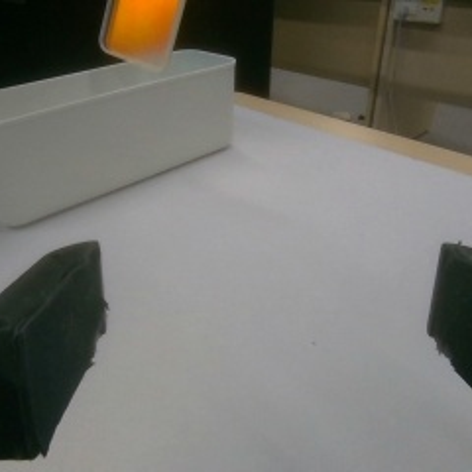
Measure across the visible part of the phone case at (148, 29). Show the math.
Actual size ~ 7.2 cm
Opposite edges: (102, 20), (176, 35)
Size in pixels = sqrt((176 - 102)**2 + (35 - 20)**2) = 76 px
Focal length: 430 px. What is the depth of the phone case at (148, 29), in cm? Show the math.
Depth = focal length * actual size / size in pixels = 430 * 7.2 / 76 = 40.7 cm
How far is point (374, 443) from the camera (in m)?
0.20
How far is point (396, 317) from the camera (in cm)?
26.8
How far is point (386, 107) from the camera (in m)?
1.82
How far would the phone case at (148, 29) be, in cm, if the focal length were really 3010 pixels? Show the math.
Depth = focal length * actual size / size in pixels = 3010 * 7.2 / 76 = 285.2 cm
